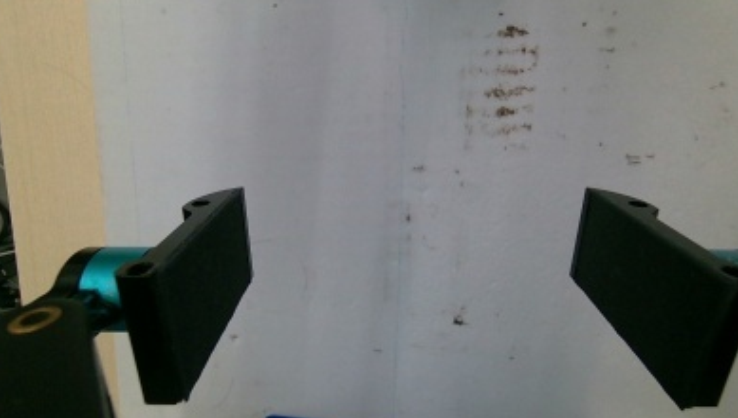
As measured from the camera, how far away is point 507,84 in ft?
0.78

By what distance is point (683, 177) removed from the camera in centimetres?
23.6

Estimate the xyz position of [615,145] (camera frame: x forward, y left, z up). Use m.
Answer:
(0.237, -0.145, 0.037)

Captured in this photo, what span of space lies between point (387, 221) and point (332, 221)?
0.04 meters

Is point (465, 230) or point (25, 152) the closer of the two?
point (465, 230)

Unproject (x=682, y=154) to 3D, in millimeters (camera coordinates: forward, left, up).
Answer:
(234, -182, 31)

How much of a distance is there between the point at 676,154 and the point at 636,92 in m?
0.04

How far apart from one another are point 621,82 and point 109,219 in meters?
0.34

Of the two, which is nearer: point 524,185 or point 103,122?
point 524,185

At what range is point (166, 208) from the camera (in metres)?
0.28

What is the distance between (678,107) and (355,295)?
0.22 metres

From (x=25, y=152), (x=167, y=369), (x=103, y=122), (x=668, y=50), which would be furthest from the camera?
(x=25, y=152)

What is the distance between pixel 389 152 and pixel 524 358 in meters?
0.16

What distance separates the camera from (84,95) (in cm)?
28.8

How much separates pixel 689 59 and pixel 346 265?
23.3 centimetres

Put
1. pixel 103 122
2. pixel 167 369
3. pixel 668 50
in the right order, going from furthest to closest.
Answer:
pixel 103 122 > pixel 668 50 > pixel 167 369

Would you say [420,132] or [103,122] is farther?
[103,122]

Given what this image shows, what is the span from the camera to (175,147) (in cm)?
26.9

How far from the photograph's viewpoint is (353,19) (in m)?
0.24

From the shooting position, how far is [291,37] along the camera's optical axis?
24.8 centimetres

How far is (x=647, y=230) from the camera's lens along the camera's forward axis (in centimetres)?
7.9

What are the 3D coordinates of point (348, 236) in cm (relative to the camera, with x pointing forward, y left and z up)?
(26.6, 1.3, -1.8)

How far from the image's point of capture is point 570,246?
0.823ft
